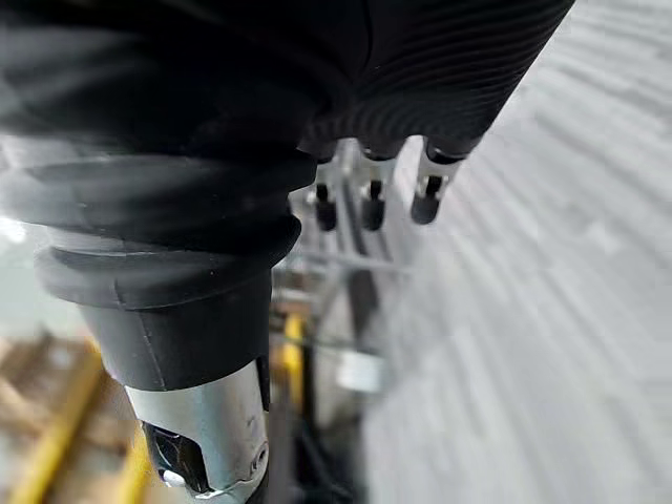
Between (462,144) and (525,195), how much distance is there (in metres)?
0.896

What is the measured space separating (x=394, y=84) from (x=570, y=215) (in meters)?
0.854

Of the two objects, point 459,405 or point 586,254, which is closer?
point 586,254

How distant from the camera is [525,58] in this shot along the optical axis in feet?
0.243

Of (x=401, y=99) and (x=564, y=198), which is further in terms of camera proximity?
(x=564, y=198)

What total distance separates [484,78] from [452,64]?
0.037 feet

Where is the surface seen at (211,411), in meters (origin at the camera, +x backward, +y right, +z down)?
(-0.076, -0.028, 0.035)

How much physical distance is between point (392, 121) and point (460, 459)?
42.74 inches

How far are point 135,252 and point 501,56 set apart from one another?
0.088 meters

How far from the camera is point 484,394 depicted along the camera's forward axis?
873mm

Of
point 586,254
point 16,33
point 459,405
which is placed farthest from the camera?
point 459,405

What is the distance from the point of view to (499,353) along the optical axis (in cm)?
85.1

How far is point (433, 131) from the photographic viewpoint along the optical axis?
9.6cm

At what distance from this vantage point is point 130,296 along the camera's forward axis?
0.184 ft

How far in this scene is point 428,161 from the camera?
129mm

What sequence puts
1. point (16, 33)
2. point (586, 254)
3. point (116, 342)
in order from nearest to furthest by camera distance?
point (16, 33) → point (116, 342) → point (586, 254)

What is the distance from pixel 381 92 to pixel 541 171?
0.934 metres

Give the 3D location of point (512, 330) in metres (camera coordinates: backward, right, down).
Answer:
(-0.822, 0.478, 0.168)

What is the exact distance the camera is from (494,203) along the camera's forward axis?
938mm

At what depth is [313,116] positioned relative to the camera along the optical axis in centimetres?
7.2

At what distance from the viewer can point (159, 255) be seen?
0.190 feet

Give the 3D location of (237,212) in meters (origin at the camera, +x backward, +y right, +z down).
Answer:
(-0.060, -0.017, -0.010)

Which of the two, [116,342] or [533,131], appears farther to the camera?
[533,131]
